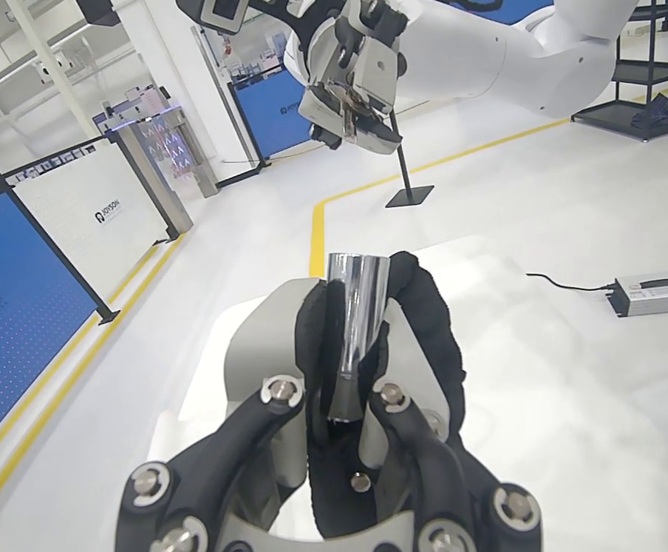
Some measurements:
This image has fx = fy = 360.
Q1. What is the true 3D distance from the surface at <411, 550> to the surface at <83, 334>?
A1. Close to 10.4 feet.

Q2. Depth of the surface at <111, 263> from the viewer?
A2. The surface at <111, 263> sits about 9.5 feet away.

Q3. how far away is the surface at <606, 524> from the camera in this shot
A3. About 0.9 feet.

Q4. Along the viewing direction, how far away is the surface at <146, 213>?
A4. The surface at <146, 213> sits about 11.6 feet away.

Q5. I want the one farther from the camera, the surface at <411, 550> or the surface at <182, 88>.
A5. I think the surface at <182, 88>.

